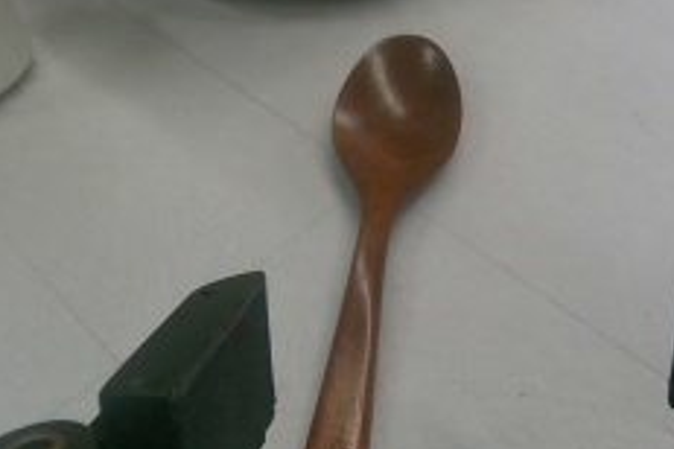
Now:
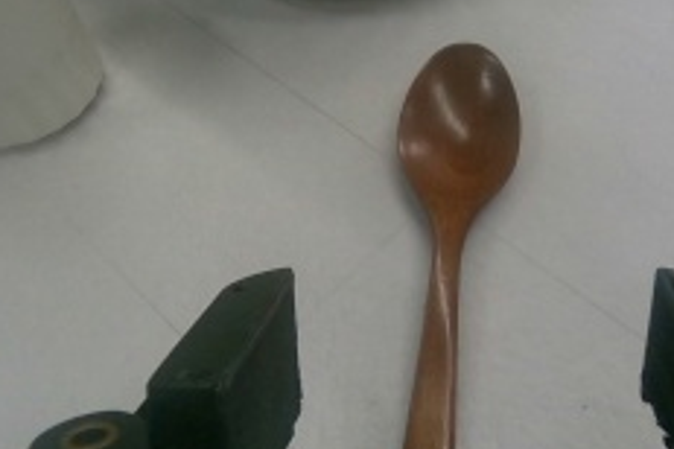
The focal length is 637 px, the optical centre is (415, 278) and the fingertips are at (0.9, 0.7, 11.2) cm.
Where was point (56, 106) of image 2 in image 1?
out of view
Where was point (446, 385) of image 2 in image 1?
[363, 366]
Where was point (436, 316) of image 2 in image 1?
[355, 293]
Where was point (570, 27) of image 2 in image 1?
[518, 36]
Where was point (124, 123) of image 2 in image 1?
[46, 105]
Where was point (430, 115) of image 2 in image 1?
[366, 95]
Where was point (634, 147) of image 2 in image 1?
[581, 142]
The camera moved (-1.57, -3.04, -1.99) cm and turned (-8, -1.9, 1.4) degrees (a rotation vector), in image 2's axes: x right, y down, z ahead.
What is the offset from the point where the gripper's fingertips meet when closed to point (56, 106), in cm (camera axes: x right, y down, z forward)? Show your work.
In image 1: out of view, so can't triangulate
Estimated depth ≈ 22.6 cm
Right of the camera ≈ -12.9 cm
Down from the camera ≈ -6.2 cm
From the fingertips = (right, down, depth) - fingertips = (-12.9, -6.2, 22.6) - (0.9, 0.7, 11.2) = (-13.8, -6.9, 11.4) cm
Would the fingertips close on that exact spot? no
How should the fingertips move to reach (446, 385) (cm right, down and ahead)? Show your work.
In image 1: (363, 366)
Lens distortion: small
With the camera's turn undone = (363, 366) rotated by (8, 1.9, -1.4) degrees = (386, 277)
Parallax in y = 277 - 385 = -108 px
Pixels from centre = 277 - 278 = -1 px
Depth = (focal length × move down - pixels from centre × move ahead) / parallax = (637 × (-3.04) - (-1) × (-1.99)) / (-108) = (-1936.48 - 1.99) / (-108) = -1938.47 / (-108) = 17.9 cm
Right of the camera = (x - centre x) × depth / focal length = (446 - 415) × 17.9 / 637 = 0.9 cm
Down from the camera = (y - centre y) × depth / focal length = (385 - 278) × 17.9 / 637 = 3.0 cm
From the fingertips = (right, down, depth) - fingertips = (0.9, 3.0, 17.9) - (0.9, 0.7, 11.2) = (0.0, 2.3, 6.7) cm
Would the fingertips close on that exact spot? no
